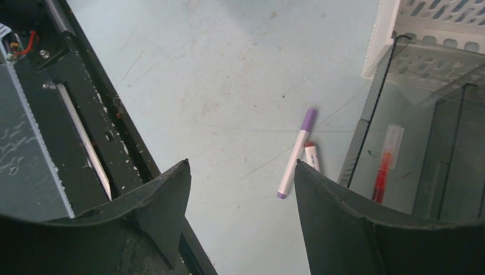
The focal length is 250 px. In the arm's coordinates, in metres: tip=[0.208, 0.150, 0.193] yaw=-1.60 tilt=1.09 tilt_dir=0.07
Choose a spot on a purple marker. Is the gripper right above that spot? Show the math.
Purple marker: at (287, 180)
Spot straight below the gripper: (268, 175)
Error right in the image ≈ 0.025 m
Error up in the image ≈ -0.007 m
Image right, in the arm's axes = (cos(yaw), sin(yaw)) = (cos(-1.60), sin(-1.60)) = (-0.029, -1.000)
Image up, in the arm's axes = (-sin(yaw), cos(yaw)) = (1.000, -0.029)
Move = error right · image right + error up · image up = 0.025 · (-0.029, -1.000) + (-0.007) · (1.000, -0.029) = (-0.008, -0.025) m
Goal = tip + move = (0.208, 0.150) + (-0.008, -0.025) = (0.200, 0.125) m
Distance to move = √((-0.008)² + (-0.025)²) = 0.026 m
Lined up (within 0.02 m)? 0.026 ≥ 0.02, so no
